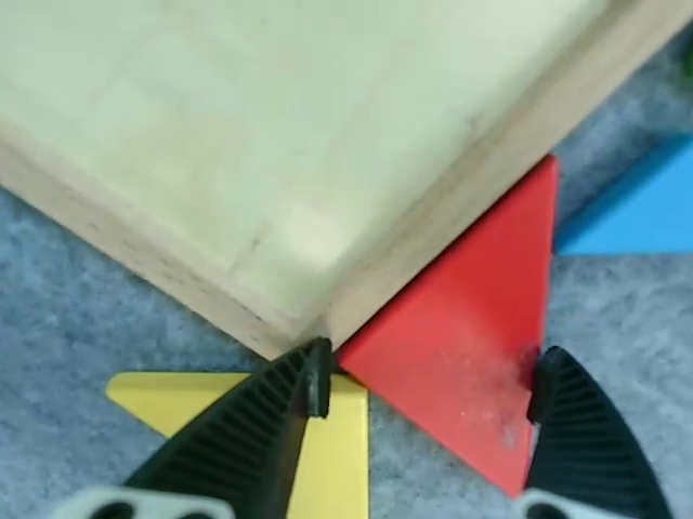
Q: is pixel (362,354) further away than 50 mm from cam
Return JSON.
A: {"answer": true}
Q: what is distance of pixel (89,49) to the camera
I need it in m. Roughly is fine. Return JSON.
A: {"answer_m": 0.09}
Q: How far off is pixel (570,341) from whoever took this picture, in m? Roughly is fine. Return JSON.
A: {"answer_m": 0.12}
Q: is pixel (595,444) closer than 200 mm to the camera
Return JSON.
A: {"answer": true}
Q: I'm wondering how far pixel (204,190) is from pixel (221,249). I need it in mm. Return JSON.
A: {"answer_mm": 14}
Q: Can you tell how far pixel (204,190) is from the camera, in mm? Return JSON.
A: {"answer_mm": 106}
